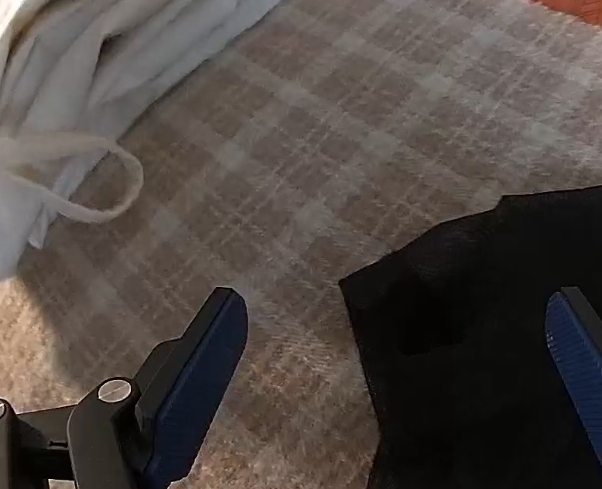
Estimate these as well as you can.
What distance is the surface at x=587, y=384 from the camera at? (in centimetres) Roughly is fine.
8
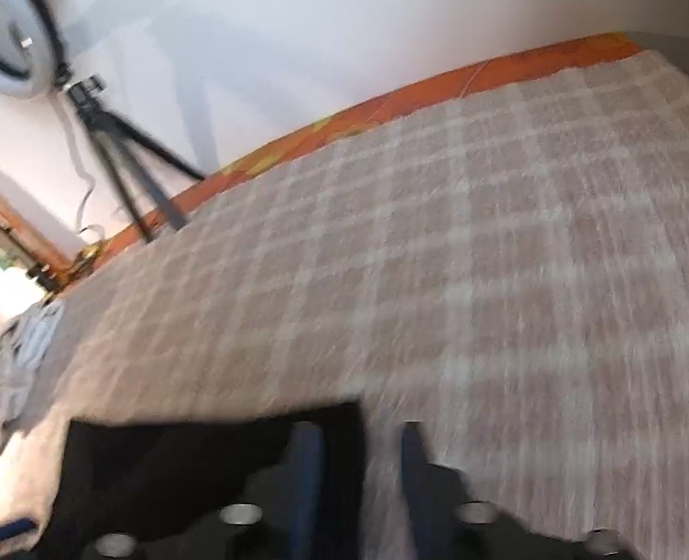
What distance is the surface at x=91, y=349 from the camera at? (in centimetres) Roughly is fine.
38
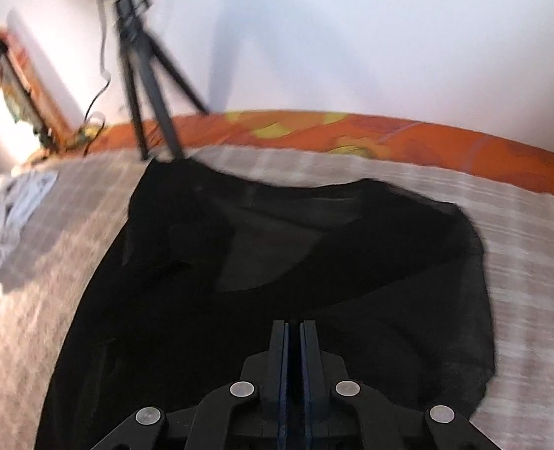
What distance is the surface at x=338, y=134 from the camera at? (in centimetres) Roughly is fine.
30
